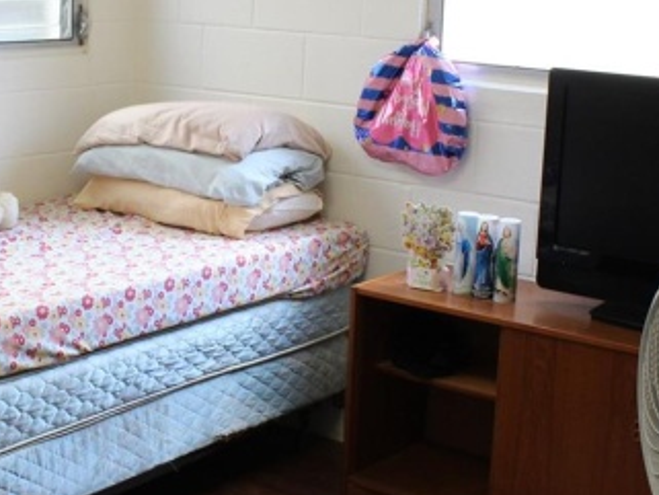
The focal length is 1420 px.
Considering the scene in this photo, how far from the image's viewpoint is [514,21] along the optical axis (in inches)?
161

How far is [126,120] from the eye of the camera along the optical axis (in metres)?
4.36

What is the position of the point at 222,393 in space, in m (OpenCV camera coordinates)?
(-0.29, 0.40, 3.85)

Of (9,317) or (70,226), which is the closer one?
(9,317)

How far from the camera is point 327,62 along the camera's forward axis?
172 inches

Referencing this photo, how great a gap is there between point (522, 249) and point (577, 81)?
0.65m

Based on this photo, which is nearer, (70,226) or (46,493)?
(46,493)

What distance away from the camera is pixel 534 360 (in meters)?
3.55

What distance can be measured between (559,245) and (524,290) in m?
0.24

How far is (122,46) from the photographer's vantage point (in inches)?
187

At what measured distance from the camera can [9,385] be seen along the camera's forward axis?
318 centimetres

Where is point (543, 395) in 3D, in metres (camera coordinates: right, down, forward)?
(0.52, 0.36, 3.54)

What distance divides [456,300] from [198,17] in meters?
1.47

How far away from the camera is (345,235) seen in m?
4.28

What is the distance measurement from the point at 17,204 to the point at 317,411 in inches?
45.1

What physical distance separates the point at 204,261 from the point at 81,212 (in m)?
0.72

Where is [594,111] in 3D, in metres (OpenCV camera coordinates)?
(0.65, -0.33, 3.58)

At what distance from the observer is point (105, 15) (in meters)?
4.67

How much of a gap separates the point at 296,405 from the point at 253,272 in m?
0.49

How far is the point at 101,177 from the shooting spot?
4.40 m

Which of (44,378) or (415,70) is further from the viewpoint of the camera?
(415,70)
